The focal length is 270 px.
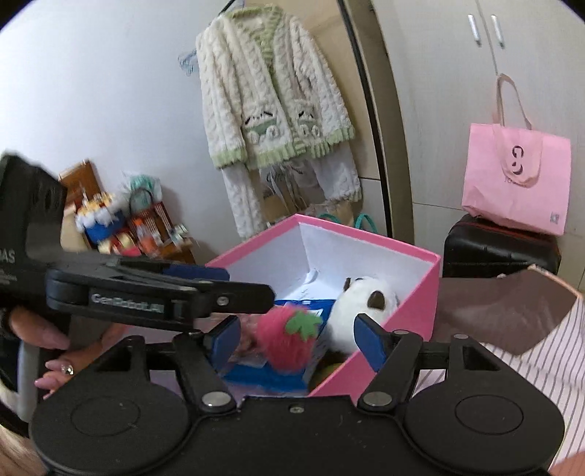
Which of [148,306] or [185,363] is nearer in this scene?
[185,363]

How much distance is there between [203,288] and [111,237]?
3.909 ft

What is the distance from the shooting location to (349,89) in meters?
0.93

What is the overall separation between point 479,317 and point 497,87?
0.65m

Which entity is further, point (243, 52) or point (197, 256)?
point (197, 256)

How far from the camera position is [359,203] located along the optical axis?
122.9cm

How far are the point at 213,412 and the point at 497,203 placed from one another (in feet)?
2.44

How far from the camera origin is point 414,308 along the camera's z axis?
0.675 feet

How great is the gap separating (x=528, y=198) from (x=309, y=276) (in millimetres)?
580

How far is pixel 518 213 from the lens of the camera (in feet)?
1.66

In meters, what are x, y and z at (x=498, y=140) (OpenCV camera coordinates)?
(0.522, -0.304, 0.519)

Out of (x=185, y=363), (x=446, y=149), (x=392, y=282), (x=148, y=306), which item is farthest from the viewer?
(x=446, y=149)

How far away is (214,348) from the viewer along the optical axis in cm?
9.6

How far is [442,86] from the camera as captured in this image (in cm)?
60.3

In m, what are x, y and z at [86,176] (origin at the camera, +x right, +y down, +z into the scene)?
(-1.014, -0.390, 0.988)

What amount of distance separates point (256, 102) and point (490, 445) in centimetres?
96.5

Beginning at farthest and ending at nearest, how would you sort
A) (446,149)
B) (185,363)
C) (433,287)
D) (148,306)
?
(446,149), (433,287), (148,306), (185,363)

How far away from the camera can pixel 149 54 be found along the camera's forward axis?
3.156 feet

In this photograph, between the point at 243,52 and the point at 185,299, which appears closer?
the point at 185,299

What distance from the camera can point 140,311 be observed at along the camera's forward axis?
0.11 metres

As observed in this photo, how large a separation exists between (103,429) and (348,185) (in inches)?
46.74

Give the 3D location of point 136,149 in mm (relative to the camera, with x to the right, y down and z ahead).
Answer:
(-808, -541, 1128)

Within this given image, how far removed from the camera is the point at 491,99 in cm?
51.2
